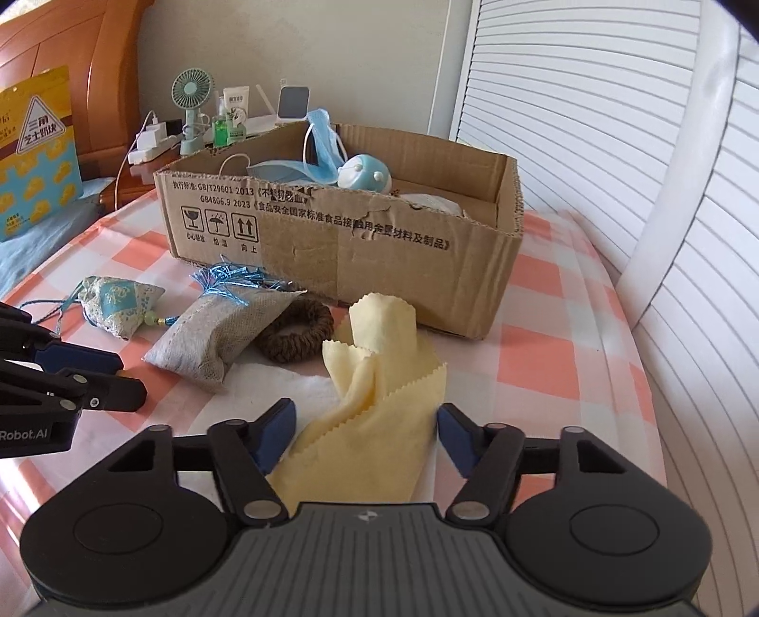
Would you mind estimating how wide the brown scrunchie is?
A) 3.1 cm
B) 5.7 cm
A
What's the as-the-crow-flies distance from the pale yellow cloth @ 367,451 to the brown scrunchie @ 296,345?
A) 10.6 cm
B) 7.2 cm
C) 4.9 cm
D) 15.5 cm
B
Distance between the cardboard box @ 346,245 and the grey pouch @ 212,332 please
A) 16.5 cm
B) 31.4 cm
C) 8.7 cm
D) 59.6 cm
C
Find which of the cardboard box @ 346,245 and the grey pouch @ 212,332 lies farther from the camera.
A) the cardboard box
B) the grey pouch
A
